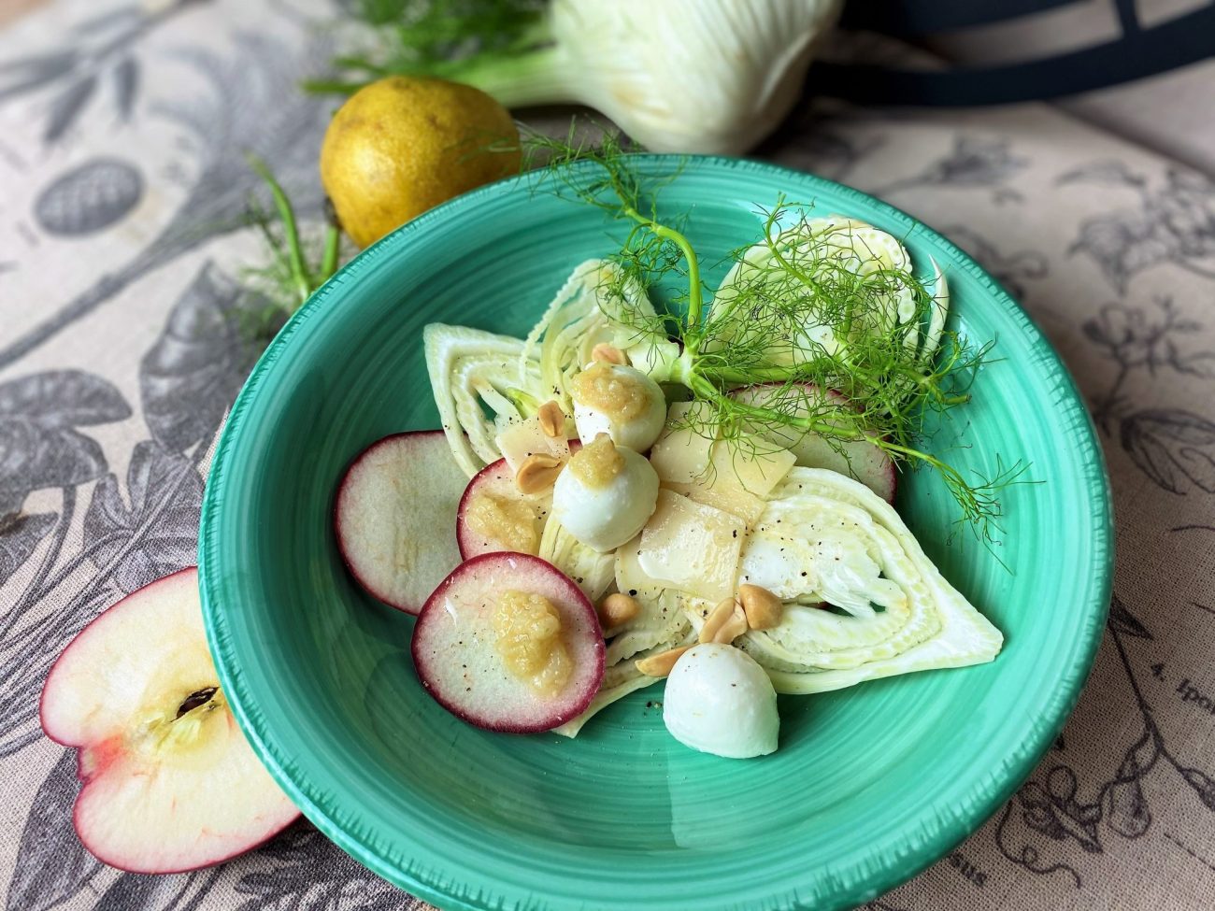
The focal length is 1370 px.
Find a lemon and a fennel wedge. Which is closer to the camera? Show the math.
Lemon: pixel (411, 152), depth ≈ 39.3 cm
Fennel wedge: pixel (861, 584), depth ≈ 33.0 cm
Comparison: 33.0 < 39.3
Answer: fennel wedge
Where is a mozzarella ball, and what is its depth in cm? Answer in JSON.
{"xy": [721, 703], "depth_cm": 31.0}
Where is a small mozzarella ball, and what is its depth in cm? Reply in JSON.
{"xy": [606, 494], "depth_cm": 32.5}
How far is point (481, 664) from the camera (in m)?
0.33
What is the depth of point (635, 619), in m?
0.34
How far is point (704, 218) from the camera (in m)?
0.38
